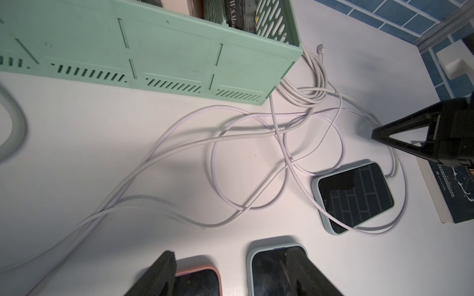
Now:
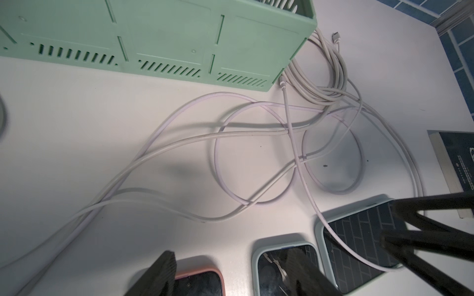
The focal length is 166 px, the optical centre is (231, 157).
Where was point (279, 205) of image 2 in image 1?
[271, 209]
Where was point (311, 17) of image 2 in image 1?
[298, 45]
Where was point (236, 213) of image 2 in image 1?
[232, 220]
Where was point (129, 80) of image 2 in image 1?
[137, 95]
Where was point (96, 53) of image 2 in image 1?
[109, 72]
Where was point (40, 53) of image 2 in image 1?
[58, 72]
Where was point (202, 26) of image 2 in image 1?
[203, 51]
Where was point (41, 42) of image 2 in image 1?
[61, 63]
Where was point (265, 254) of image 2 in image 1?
[258, 254]
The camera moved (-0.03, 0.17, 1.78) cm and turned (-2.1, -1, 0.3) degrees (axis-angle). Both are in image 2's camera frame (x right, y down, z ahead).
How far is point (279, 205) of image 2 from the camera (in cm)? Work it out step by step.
In image 1: (271, 209)
Lens distortion: small
Corrected for the turn = (271, 209) rotated by (2.1, 1, -0.3) degrees = (274, 202)
Disparity in x = 274 − 279 = -5 px, too small to triangulate
Estimated depth ≈ 18.6 cm
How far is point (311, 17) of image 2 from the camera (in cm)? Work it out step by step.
In image 1: (298, 45)
Lens distortion: small, but non-square pixels can throw off triangulation
Estimated depth ≈ 14.4 cm
